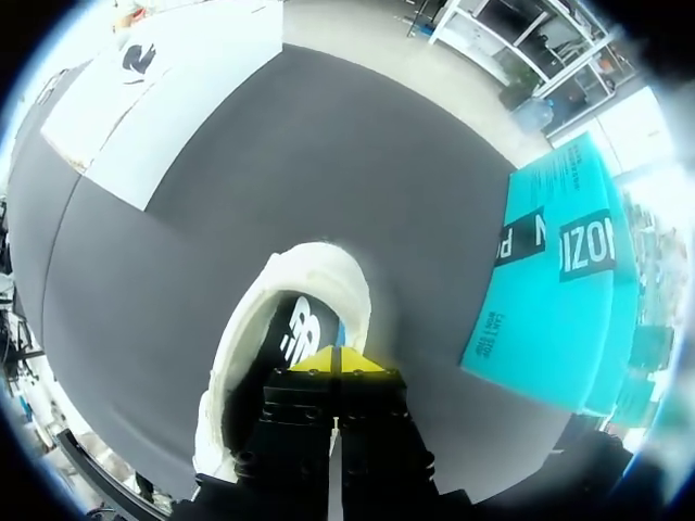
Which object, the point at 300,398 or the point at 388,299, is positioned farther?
the point at 388,299

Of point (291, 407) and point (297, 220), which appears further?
point (297, 220)

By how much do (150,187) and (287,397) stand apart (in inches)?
9.86

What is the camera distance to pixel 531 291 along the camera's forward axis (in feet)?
0.508

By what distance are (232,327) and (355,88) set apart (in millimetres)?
290

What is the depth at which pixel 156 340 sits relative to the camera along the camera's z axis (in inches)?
6.54

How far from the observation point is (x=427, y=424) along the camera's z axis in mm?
199

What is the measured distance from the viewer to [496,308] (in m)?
0.193

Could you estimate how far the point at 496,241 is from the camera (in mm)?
235

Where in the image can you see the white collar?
(326,267)

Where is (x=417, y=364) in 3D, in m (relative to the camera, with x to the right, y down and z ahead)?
(0.077, 0.101, 0.204)

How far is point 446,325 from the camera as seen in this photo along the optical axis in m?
0.213

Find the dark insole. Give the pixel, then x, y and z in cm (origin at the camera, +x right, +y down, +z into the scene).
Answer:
[294, 331], at (-2.5, 3.7, 11.9)

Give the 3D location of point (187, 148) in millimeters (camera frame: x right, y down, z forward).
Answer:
(-169, -127, 189)

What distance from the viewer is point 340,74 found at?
228 millimetres

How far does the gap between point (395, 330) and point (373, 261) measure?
0.225 feet

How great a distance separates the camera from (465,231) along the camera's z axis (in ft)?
0.745

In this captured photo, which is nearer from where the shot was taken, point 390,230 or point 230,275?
point 230,275
